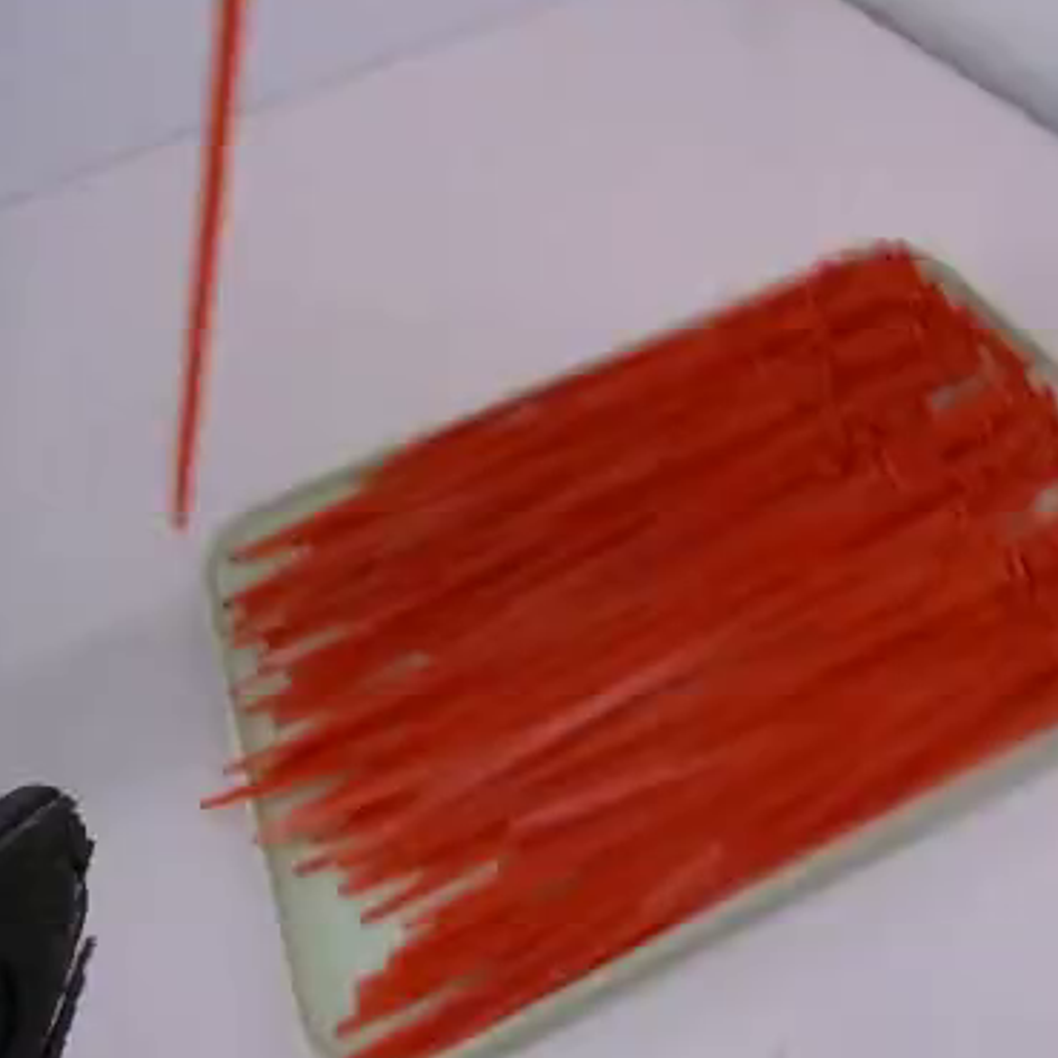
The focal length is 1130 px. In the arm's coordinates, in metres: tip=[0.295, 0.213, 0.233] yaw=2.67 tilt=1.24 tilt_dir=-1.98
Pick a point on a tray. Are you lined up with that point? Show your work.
Tray: pixel (330, 947)
Where the gripper would land, going straight down: below the image
Error right in the image ≈ -0.151 m
Error up in the image ≈ 0.098 m
Image right, in the arm's axes = (cos(yaw), sin(yaw)) = (cos(2.67), sin(2.67)) = (-0.891, 0.454)
Image up, in the arm's axes = (-sin(yaw), cos(yaw)) = (-0.454, -0.891)
Move = error right × image right + error up × image up = -0.151 × (-0.891, 0.454) + 0.098 × (-0.454, -0.891) = (0.090, -0.156) m
Goal = tip + move = (0.295, 0.213) + (0.090, -0.156) = (0.385, 0.057) m
Distance to move = √(0.090² + (-0.156)²) = 0.180 m
Lined up (within 0.02 m)? 0.180 ≥ 0.02, so no
